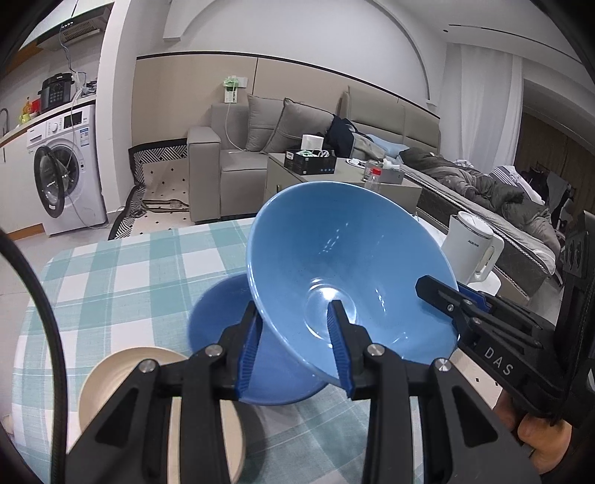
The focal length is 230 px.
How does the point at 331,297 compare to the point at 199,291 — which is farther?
the point at 199,291

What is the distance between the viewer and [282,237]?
173mm

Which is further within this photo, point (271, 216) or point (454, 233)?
point (454, 233)

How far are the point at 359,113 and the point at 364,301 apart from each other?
2.332 m

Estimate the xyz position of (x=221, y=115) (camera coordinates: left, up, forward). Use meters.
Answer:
(0.581, 1.042, 1.516)

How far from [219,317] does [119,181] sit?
1.549 meters

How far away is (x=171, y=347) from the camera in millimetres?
266

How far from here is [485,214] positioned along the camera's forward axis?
1092 millimetres

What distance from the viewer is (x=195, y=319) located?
0.223m

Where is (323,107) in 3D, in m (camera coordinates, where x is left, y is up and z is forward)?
(-0.279, 1.378, 1.941)

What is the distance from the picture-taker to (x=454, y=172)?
1.389m

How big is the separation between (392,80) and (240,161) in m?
2.197

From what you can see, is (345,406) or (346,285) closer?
(346,285)

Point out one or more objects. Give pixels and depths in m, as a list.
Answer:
- darker blue bowl (219, 309): 0.259 m
- checked tablecloth (123, 268): 0.364 m
- lighter blue bowl (353, 268): 0.212 m

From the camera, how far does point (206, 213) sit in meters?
1.327

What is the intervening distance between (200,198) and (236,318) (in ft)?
3.776

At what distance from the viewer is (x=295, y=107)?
130.1 cm

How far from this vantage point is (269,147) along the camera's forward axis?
156.0 cm
